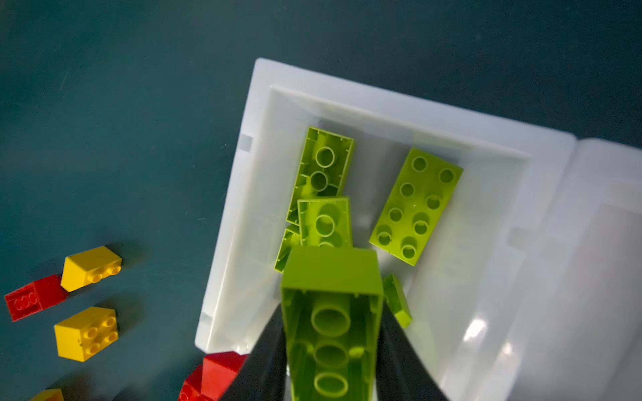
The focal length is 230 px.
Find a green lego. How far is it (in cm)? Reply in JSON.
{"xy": [331, 283], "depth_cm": 7.1}
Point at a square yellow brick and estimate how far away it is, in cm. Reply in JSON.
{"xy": [85, 333], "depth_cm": 22.2}
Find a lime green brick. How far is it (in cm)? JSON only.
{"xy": [324, 213], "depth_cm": 13.0}
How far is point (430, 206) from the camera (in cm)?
13.3
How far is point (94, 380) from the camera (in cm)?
27.1
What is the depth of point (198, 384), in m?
0.206
